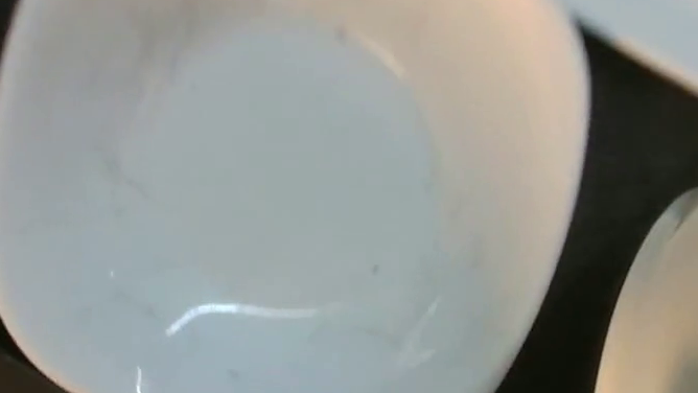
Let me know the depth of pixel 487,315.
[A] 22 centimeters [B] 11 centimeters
A
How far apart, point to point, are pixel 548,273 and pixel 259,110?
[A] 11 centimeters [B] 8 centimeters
B
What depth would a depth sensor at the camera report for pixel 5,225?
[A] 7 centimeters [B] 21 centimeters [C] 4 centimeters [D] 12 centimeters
B
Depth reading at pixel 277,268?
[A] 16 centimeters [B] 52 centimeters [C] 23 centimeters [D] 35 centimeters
C
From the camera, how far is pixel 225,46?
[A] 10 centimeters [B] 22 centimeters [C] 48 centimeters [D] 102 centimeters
B
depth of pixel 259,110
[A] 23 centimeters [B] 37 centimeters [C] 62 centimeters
A
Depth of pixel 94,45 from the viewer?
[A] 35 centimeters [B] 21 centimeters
B
